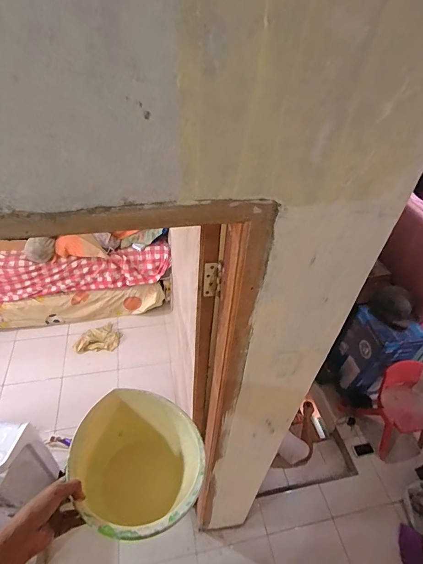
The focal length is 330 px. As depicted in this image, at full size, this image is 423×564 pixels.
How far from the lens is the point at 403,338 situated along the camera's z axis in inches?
75.75

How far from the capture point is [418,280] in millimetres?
2027

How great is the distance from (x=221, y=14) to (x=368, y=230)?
1.283 feet

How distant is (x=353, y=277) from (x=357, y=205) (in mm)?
159

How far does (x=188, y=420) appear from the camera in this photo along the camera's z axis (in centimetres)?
63.5

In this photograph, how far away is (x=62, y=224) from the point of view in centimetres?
44.5

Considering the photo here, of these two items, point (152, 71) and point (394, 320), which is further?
point (394, 320)

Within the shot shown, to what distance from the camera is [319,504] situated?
1.98 meters

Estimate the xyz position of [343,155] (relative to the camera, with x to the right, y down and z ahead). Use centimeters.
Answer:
(18.2, -17.5, 46.0)

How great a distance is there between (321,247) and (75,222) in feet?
1.29

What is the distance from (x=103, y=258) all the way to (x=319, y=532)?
221.8 cm

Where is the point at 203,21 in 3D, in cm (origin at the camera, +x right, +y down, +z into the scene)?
(-0.8, -25.5, 32.5)

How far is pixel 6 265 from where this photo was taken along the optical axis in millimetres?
2280

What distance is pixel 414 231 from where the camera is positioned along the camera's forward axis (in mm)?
2063

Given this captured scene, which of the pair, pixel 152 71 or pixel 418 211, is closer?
pixel 152 71

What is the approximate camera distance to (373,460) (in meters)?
2.09

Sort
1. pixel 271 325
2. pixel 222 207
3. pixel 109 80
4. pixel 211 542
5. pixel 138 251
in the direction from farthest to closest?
pixel 138 251 > pixel 211 542 > pixel 271 325 > pixel 222 207 > pixel 109 80

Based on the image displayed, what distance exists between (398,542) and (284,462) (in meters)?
0.68

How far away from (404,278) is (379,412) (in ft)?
2.90

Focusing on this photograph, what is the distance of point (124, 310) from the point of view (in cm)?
270.1

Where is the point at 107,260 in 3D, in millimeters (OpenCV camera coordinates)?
(-765, -156, 2436)

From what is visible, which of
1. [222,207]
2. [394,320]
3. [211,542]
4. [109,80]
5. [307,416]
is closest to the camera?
[109,80]

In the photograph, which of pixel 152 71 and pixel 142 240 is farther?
pixel 142 240
